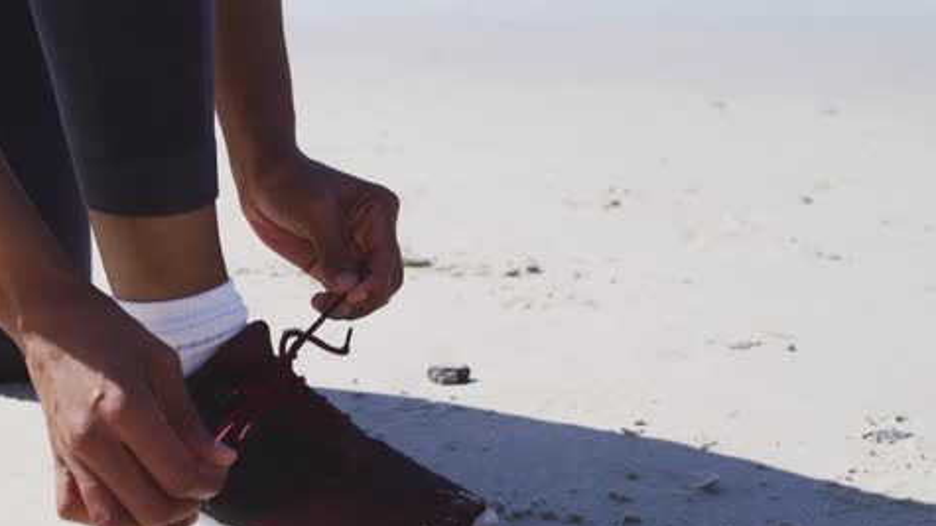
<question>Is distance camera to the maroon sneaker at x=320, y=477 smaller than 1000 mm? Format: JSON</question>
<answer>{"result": false}</answer>
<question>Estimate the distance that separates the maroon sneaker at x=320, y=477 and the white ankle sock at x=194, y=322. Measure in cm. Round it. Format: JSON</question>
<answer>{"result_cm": 13}</answer>
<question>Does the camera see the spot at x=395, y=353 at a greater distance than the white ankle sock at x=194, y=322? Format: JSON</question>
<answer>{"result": true}</answer>
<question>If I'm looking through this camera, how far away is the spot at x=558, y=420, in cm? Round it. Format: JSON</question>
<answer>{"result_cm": 178}</answer>
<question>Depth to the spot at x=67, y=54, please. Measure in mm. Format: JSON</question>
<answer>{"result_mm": 1414}</answer>
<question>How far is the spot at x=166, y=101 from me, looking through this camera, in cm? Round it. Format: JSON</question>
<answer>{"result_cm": 142}</answer>
